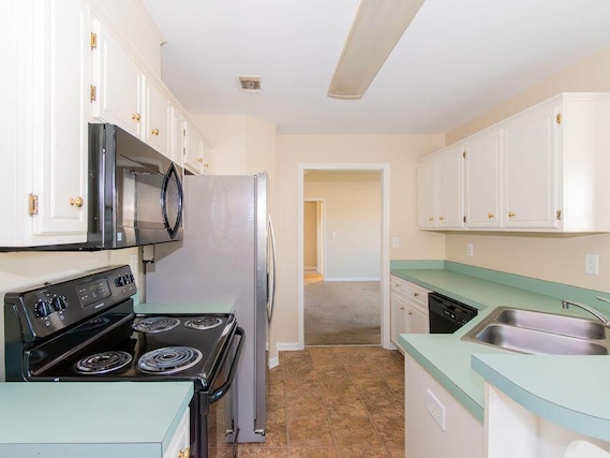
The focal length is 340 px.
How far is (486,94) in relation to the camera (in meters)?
2.73

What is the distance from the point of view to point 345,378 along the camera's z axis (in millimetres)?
3101

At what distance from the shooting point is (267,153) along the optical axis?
3.46 metres

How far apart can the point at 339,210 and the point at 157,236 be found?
7213 mm

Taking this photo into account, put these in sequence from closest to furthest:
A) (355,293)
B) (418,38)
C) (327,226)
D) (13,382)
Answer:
(13,382), (418,38), (355,293), (327,226)

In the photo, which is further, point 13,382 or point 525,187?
point 525,187

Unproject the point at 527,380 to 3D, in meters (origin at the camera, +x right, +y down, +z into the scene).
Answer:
(0.44, 0.30, 0.67)

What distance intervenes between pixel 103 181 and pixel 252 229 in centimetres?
112

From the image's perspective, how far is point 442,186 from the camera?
329 cm

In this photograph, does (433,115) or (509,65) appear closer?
(509,65)

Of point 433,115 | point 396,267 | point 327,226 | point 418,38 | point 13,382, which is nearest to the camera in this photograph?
point 13,382

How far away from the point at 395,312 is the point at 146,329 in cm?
267

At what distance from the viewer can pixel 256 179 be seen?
2160mm

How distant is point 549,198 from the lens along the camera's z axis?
1.98m

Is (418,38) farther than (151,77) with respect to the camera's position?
Yes

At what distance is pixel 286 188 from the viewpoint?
12.6 ft

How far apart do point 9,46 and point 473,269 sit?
346 cm

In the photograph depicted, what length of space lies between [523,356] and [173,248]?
6.31 ft

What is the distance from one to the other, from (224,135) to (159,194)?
1.91 metres

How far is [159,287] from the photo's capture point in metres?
2.18

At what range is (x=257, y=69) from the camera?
231 centimetres

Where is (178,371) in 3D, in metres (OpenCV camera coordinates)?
(-0.43, 0.48, 1.18)

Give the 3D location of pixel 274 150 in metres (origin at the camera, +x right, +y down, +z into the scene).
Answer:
(-0.31, -0.83, 3.64)
